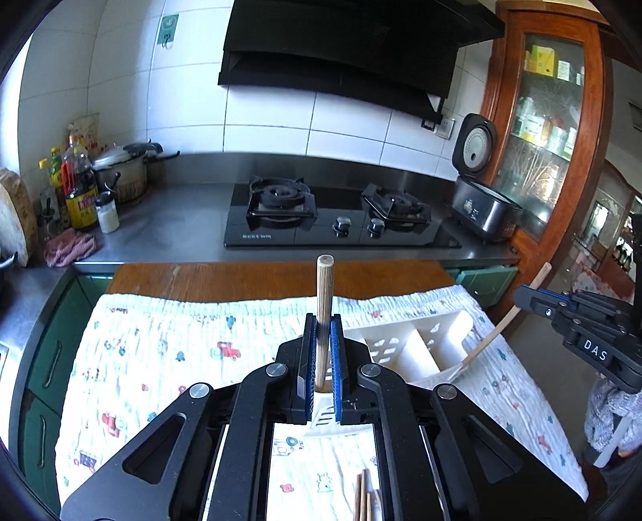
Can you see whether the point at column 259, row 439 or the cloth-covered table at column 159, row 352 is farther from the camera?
The cloth-covered table at column 159, row 352.
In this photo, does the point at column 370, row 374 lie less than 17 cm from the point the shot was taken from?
Yes.
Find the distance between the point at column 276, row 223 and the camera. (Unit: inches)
26.3 in.
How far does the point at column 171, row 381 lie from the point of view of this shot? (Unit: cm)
25.1 cm.
